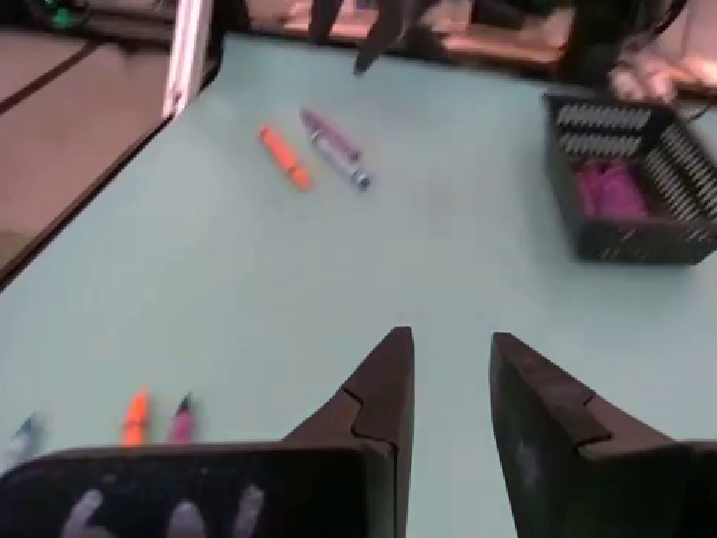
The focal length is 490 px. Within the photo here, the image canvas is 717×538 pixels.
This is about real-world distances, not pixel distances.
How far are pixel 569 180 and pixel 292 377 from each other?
22.0 cm

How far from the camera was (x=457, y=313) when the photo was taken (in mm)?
291

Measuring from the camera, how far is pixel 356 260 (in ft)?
1.06

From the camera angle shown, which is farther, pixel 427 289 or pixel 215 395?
pixel 427 289

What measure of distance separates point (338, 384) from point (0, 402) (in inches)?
6.47

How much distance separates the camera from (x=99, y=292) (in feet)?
1.01

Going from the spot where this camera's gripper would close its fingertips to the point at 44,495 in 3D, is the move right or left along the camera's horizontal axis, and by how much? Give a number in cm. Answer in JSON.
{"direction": "left", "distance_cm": 4.5}

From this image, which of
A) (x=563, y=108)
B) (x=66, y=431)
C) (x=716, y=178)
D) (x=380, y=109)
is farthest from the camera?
(x=380, y=109)

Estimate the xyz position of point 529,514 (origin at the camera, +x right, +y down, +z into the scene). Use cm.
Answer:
(2.9, 4.1, 7.7)

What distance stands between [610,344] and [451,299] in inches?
3.85

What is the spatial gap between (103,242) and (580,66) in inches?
17.49

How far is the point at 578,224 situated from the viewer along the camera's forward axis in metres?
0.30

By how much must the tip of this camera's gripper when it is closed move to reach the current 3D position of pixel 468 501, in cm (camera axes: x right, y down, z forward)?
(2.7, 8.5, 10.4)

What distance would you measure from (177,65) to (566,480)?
0.48 m

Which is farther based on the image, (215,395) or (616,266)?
(616,266)

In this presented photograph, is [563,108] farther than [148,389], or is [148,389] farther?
[563,108]

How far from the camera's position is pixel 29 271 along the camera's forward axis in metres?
0.32

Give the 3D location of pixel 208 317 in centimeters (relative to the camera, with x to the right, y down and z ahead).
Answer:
(-8.6, 2.8, 29.2)

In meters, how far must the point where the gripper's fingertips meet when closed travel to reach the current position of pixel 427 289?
0.20

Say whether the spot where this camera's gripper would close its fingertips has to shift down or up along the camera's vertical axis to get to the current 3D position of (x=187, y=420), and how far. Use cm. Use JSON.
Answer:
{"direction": "down", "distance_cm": 5.5}

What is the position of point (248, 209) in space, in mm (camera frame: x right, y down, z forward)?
(-78, -43, 359)

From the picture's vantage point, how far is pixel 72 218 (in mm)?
356

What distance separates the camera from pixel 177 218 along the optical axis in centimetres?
35.2

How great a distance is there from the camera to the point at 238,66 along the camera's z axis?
1.657 feet

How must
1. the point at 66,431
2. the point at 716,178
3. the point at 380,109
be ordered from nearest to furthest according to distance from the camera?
the point at 66,431
the point at 716,178
the point at 380,109

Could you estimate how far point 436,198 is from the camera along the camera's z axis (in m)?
0.37

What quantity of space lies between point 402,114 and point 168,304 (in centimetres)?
27.3
